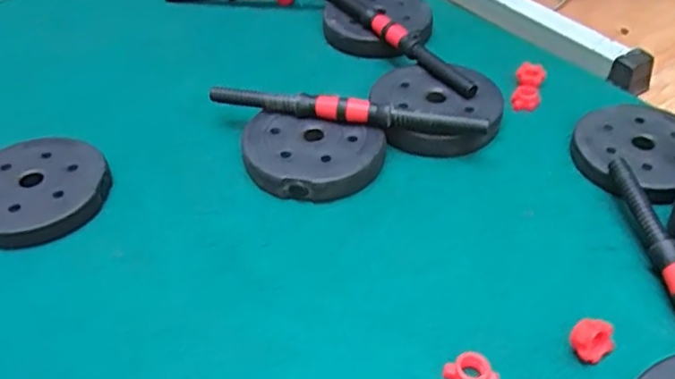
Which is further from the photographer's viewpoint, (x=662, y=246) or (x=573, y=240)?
(x=573, y=240)

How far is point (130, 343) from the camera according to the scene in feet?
2.13

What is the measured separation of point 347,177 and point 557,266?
27.5 cm

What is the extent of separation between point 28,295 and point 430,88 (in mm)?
615

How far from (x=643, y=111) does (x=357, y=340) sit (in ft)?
1.80

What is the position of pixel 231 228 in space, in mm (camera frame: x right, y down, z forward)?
(-133, 49, 777)

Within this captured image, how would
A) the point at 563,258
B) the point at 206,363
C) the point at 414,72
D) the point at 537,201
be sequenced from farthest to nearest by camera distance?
the point at 414,72
the point at 537,201
the point at 563,258
the point at 206,363

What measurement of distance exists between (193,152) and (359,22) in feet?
1.25

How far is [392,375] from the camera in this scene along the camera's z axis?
62.0 cm

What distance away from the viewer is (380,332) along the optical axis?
25.96 inches

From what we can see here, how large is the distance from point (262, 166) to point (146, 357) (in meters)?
0.28

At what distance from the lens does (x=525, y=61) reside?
101.3 cm

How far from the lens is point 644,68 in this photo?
98.1 centimetres

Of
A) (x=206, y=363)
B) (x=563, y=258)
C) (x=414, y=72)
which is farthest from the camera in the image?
(x=414, y=72)

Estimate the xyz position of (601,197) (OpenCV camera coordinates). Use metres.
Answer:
(0.344, 0.011, 0.807)

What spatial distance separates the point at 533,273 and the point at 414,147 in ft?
0.81

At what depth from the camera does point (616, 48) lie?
103.5 centimetres

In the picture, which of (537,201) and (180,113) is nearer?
(537,201)

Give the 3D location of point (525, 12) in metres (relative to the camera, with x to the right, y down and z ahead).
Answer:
(0.363, -0.341, 1.191)

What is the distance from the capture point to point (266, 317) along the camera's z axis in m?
0.67

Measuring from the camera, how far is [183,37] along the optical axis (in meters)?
1.21

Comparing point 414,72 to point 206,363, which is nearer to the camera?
point 206,363

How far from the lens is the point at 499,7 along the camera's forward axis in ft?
3.99
